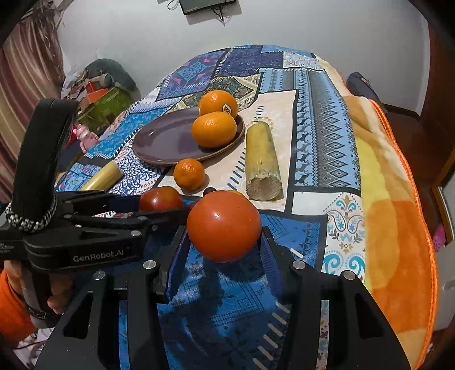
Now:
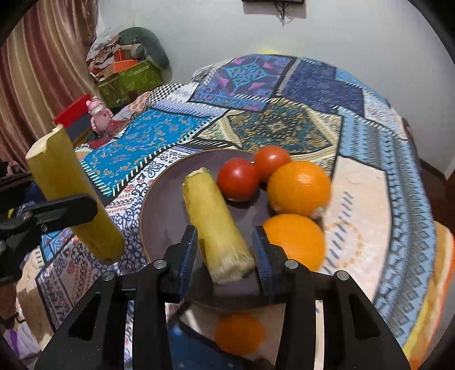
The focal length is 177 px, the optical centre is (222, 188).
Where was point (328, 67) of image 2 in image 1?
[256, 47]
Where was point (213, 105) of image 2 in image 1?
[173, 97]
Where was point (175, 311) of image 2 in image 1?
[154, 182]
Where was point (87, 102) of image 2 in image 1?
[74, 130]
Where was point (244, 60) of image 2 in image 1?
[190, 62]
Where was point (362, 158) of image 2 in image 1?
[277, 89]
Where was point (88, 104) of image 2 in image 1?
[75, 131]
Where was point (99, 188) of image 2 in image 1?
[104, 157]
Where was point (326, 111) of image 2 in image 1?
[250, 74]
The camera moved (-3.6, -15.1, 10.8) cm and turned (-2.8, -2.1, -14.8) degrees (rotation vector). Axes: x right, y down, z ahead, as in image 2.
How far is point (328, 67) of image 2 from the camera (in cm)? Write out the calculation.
Same point in image 1: (256, 47)
Lens distortion: too large to triangulate
Depth by eye ≈ 37.5 cm
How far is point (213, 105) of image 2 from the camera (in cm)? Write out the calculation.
Same point in image 1: (173, 97)
Lens distortion: too large to triangulate
Depth by eye ≈ 37.5 cm
